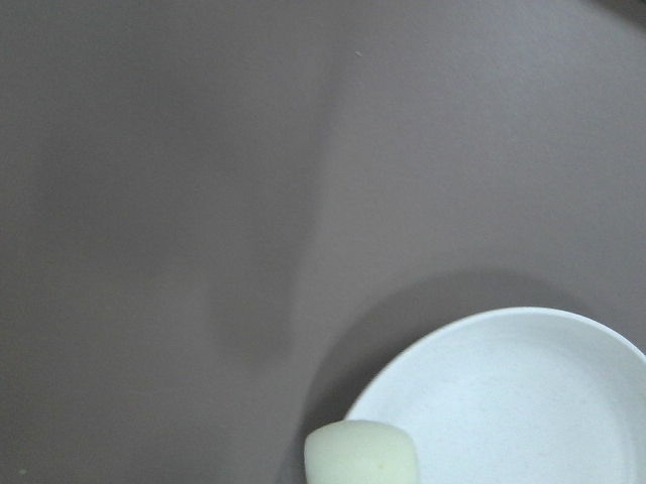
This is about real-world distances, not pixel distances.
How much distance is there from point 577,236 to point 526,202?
3.6 cm

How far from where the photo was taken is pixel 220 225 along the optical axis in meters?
0.238

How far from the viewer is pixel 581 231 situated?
264 mm

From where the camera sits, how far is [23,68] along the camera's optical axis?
22.5 centimetres

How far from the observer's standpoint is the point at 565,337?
0.245 metres

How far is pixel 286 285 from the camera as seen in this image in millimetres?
242

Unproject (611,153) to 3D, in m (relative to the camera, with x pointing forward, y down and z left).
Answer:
(0.266, -0.052, -0.164)

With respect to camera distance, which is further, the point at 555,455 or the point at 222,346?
the point at 555,455

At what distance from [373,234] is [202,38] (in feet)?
0.434

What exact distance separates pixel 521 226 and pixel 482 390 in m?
0.092

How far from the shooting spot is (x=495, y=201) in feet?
0.843

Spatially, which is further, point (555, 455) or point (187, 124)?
point (555, 455)

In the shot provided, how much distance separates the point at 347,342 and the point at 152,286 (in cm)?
10.3

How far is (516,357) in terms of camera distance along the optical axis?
0.826 feet

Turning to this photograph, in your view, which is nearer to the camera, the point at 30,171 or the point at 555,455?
the point at 30,171

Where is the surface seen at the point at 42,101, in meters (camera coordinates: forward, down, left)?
(0.226, -0.070, 0.136)

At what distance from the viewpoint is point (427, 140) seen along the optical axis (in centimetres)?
25.2

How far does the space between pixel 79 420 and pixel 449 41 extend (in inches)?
10.73

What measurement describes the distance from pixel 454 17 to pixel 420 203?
4.03 inches

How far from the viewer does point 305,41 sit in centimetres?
24.3

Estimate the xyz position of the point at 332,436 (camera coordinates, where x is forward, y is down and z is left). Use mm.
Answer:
(169, 69, -3)
